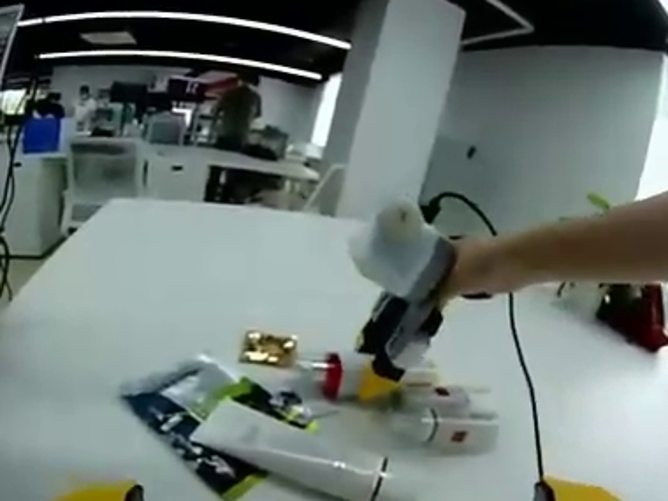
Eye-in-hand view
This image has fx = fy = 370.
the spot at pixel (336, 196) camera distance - 10 feet
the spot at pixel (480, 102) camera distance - 11 feet
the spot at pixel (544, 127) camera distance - 9 feet
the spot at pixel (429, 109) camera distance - 10 feet
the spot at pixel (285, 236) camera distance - 3 feet
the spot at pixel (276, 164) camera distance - 9 feet
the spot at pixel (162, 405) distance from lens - 1 foot
